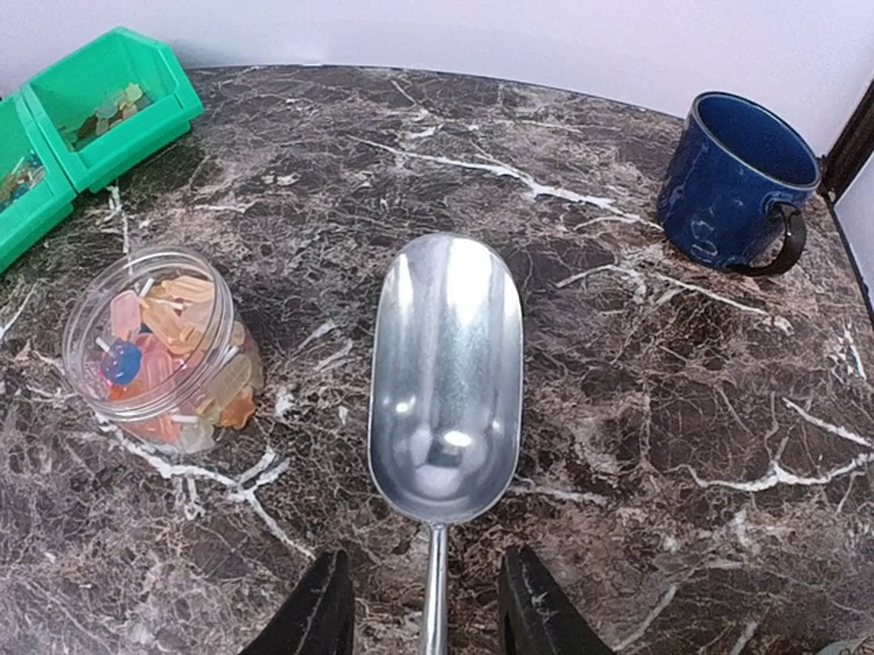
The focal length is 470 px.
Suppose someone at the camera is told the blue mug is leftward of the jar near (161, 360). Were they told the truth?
no
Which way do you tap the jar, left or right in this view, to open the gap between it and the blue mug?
left
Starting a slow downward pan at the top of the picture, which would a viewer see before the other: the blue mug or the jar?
the blue mug
